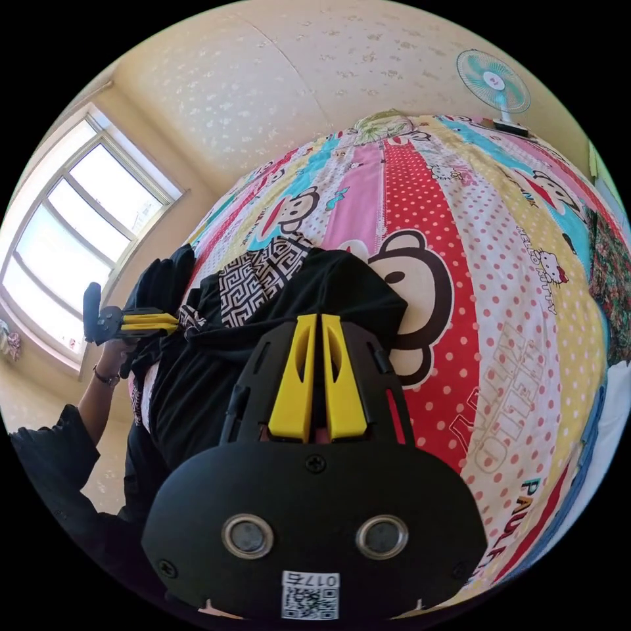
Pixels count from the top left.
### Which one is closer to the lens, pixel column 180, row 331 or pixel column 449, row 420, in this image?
pixel column 449, row 420

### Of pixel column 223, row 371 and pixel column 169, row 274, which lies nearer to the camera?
pixel column 223, row 371

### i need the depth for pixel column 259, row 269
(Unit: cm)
33.1 cm

